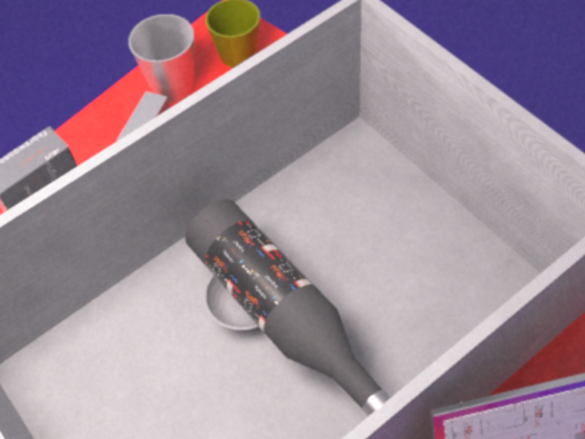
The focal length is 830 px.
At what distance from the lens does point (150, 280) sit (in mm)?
1020

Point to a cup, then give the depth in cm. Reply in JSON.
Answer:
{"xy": [231, 24], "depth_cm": 120.6}

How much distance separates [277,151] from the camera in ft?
3.48

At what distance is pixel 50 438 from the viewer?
91.9 cm

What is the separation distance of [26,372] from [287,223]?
364 millimetres

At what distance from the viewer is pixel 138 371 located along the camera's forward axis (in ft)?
3.14

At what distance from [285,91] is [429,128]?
182 millimetres

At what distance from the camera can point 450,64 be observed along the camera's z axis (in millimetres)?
893

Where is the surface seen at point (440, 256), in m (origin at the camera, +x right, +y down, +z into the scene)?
(0.180, 0.045, 1.015)

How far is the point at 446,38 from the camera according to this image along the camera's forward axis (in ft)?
7.64

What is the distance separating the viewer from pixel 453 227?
3.401ft

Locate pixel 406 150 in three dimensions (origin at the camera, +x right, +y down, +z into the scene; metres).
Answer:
(0.149, -0.091, 1.086)

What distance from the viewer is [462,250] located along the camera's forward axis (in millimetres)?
1019

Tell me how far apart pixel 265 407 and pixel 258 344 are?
76 mm

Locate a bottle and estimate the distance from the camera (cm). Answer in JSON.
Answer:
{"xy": [279, 298], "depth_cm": 87.9}
